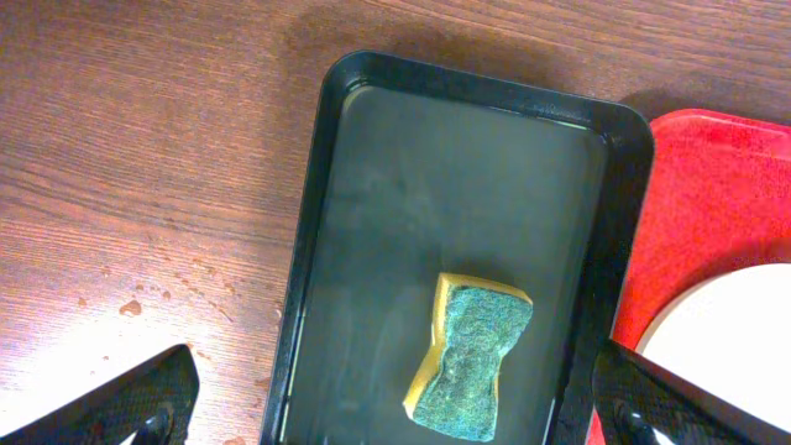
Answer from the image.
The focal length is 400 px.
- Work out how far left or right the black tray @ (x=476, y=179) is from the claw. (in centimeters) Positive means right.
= 5.1
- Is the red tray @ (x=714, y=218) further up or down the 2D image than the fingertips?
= up
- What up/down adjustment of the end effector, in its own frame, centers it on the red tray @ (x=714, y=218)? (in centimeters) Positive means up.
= -4.3
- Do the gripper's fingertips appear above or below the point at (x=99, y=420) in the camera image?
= above
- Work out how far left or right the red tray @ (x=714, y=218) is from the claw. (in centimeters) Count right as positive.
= 21.5
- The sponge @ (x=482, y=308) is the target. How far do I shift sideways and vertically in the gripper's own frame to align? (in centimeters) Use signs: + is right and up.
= 5.2, -8.0
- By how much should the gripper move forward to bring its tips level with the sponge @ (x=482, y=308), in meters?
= 0.124
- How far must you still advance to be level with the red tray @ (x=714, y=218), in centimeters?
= 17.2
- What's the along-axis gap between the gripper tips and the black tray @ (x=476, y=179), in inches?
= 6.9
